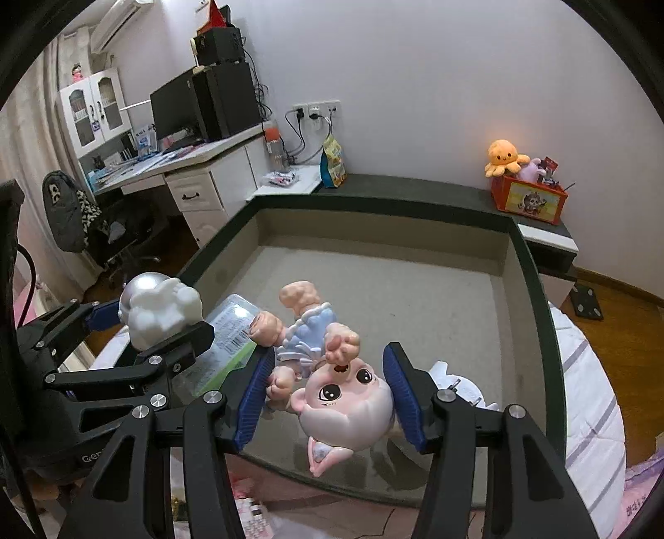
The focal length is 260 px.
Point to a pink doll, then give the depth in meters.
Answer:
(348,402), 0.079 meters

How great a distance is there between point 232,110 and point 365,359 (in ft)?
3.787

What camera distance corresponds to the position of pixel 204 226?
40.87 inches

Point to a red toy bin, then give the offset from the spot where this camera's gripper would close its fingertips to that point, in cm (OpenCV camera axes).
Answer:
(529, 199), offset (78.8, -36.7, 59.2)

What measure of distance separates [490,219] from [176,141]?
69.94 inches

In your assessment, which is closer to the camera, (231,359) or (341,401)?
(341,401)

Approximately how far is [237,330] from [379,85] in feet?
3.677

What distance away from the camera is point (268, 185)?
1099 mm

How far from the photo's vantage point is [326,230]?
25.7 centimetres

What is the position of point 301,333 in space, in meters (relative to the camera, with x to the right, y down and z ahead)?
(-0.010, 0.019, 0.099)

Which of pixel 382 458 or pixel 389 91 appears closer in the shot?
pixel 382 458

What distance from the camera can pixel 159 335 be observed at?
0.113 meters

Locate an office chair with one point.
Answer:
[74,216]

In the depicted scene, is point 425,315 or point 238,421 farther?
point 425,315

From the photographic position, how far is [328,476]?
116 mm

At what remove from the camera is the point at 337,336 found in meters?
0.090

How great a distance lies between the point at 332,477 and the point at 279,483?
1.27 inches

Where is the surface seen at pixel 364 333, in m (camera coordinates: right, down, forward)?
(0.028, 0.036, 0.184)

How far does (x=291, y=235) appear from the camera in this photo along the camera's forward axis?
0.272m

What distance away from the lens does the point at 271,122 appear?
3.481ft

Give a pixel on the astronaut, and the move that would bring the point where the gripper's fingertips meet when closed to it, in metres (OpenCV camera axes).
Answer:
[162,311], offset (-0.091, -0.021, -0.011)
